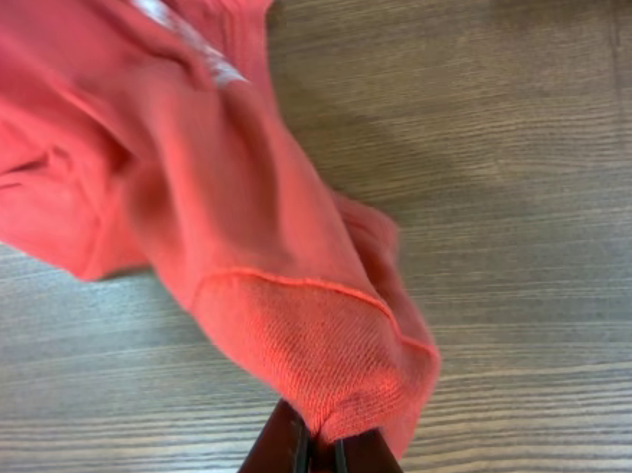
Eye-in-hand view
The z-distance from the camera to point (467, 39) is 29.4 centimeters.
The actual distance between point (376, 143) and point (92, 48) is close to 19.6 centimeters.
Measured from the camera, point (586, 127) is 28.1 centimeters away.
